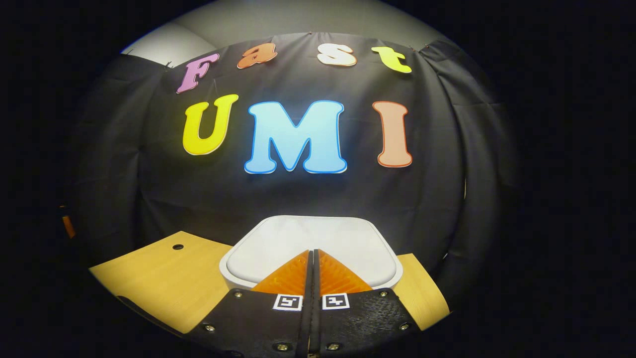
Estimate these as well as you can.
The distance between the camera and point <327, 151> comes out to 50 cm.
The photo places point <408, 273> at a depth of 40 cm.
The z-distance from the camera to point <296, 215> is 53 cm.
